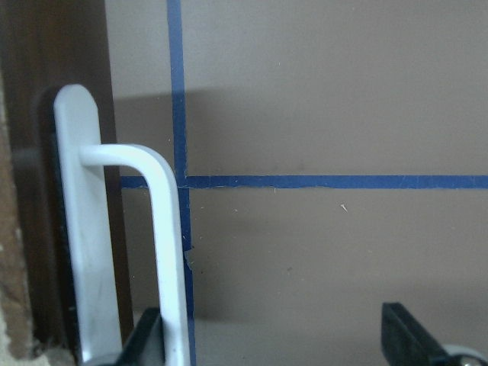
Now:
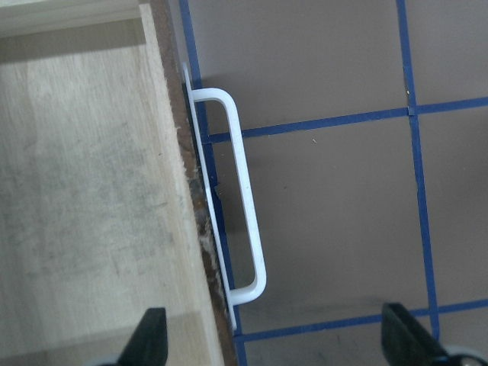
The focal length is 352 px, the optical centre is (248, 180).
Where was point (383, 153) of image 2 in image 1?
[452, 243]
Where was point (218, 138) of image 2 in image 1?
[199, 182]
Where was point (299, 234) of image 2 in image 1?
[300, 340]
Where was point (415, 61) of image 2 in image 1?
out of view
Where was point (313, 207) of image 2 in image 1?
[327, 305]
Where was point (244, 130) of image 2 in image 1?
[238, 176]
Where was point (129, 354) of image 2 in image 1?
on the gripper
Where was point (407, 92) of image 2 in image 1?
out of view
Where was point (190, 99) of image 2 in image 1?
[62, 170]
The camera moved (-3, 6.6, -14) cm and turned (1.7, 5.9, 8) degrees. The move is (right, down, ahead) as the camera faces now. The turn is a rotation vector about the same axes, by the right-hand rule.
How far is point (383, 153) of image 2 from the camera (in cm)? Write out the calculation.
Match in image 1: (452, 243)
Lens distortion: small
With the camera's turn undone = (452, 243) rotated by (-1.7, -5.9, -8) degrees = (414, 225)
Disparity in y = 225 − 153 = 72 px
Pixels from centre = 225 − 180 = 45 px
Depth = (focal length × move down − pixels from centre × move ahead) / disparity = (352 × 6.6 − 45 × (-14)) / 72 = (2323.2 − (-630)) / 72 = 2953.2 / 72 = 41.0 cm
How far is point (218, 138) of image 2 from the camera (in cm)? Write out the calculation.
Match in image 1: (199, 182)
Lens distortion: small
With the camera's turn undone = (199, 182) rotated by (-1.7, -5.9, -8) degrees = (163, 202)
Disparity in y = 202 − 138 = 64 px
Pixels from centre = 202 − 180 = 22 px
Depth = (focal length × move down − pixels from centre × move ahead) / disparity = (352 × 6.6 − 22 × (-14)) / 64 = (2323.2 − (-308)) / 64 = 2631.2 / 64 = 41.1 cm
